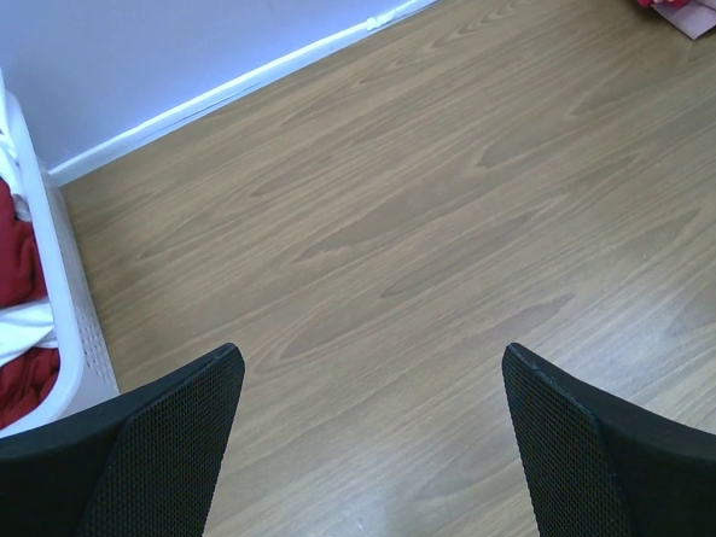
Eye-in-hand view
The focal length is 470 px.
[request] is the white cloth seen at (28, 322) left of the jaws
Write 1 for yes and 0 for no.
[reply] 1
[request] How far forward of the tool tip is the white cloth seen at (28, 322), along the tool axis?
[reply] 13.6 centimetres
